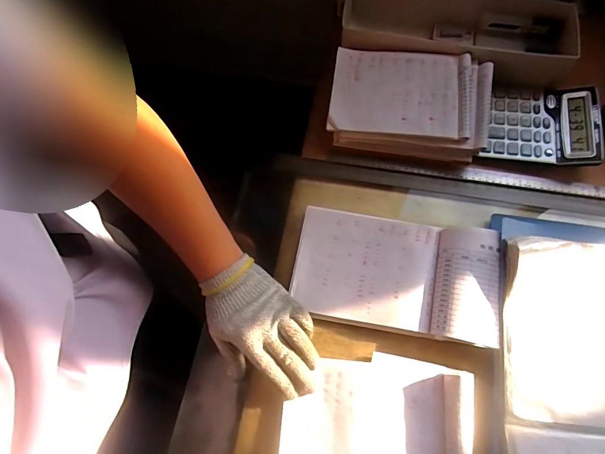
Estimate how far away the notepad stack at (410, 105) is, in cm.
54.3
